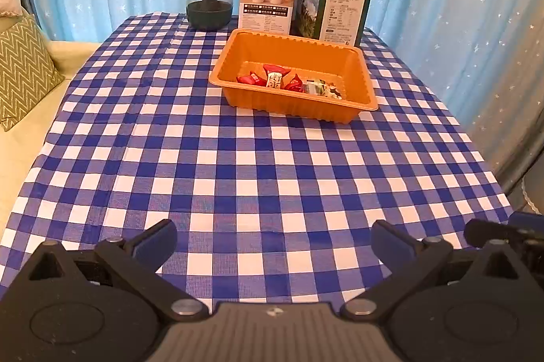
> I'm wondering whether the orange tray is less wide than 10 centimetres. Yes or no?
No.
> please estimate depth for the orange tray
60.4 centimetres.
